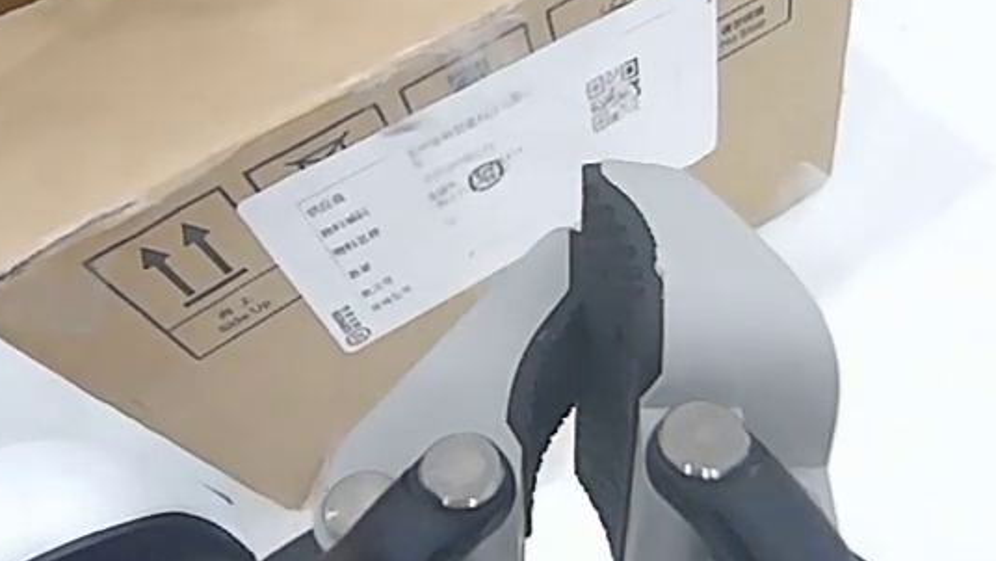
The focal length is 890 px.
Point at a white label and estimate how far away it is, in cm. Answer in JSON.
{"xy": [432, 205], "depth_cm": 23.2}
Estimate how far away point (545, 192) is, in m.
0.251
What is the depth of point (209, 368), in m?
0.233
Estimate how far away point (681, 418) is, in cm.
8.6
